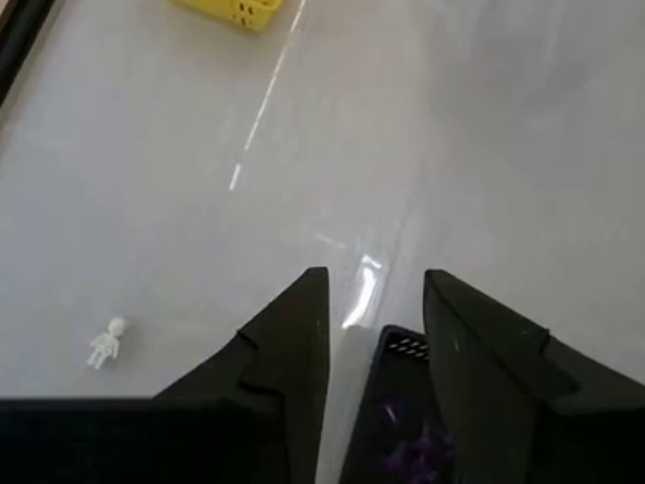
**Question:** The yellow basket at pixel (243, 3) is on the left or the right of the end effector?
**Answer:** Left.

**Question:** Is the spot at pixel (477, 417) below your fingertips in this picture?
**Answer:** Yes.

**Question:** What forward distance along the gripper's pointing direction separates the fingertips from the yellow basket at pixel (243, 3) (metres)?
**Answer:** Around 0.313 m.

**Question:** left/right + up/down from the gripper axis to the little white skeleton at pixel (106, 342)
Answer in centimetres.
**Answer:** Left: 16.5 cm, down: 15.4 cm.

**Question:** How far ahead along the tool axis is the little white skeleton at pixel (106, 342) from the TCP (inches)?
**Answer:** Around 7.9 in.

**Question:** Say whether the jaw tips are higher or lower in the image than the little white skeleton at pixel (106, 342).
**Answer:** Higher.

